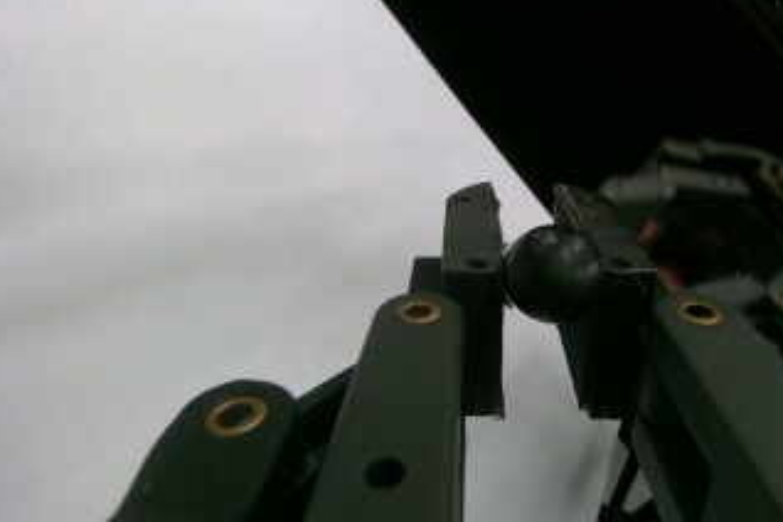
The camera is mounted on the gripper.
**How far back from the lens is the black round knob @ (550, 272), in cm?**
8.2

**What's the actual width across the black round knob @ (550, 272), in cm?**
1.5

